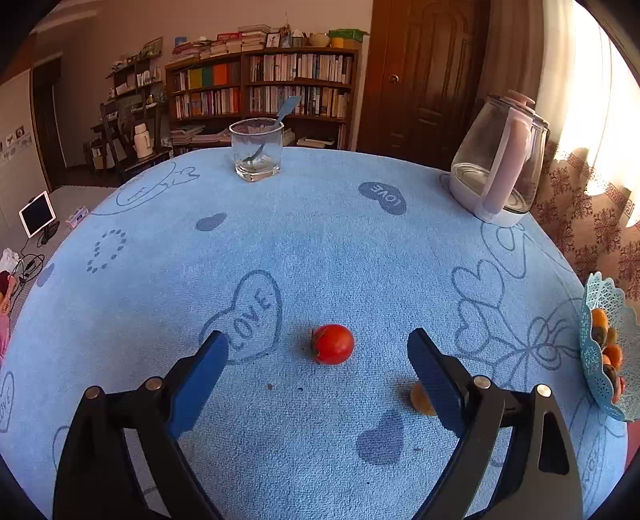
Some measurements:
**Question:** Looking at the gripper camera image, is the red tomato-like fruit at (333, 344) wider than 11 millimeters?
A) Yes
B) No
**Answer:** A

**Question:** To get the kettle at (496, 167) over to the red tomato-like fruit at (333, 344), would it have to go right or left in the image?
A) right
B) left
**Answer:** B

**Question:** Vertically in the frame, which direction is the kettle at (496, 167) from the red tomato-like fruit at (333, 344): down or up?
A) down
B) up
**Answer:** B

**Question:** For the red tomato-like fruit at (333, 344) to reach the kettle at (496, 167), which depth direction relative to the camera is needed: farther or closer?
A) farther
B) closer
**Answer:** A

